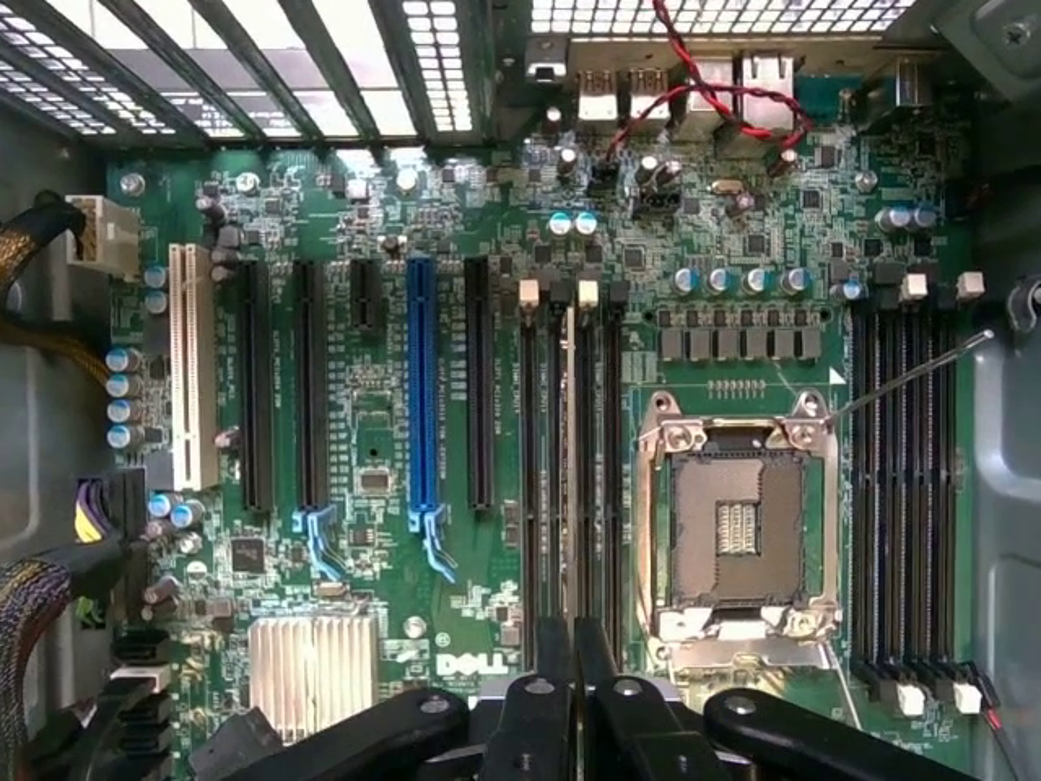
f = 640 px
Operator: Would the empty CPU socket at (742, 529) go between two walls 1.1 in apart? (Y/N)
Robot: N
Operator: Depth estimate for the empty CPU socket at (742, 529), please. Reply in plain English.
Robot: From the viewpoint of this photo, the empty CPU socket at (742, 529) is 24.0 cm away.
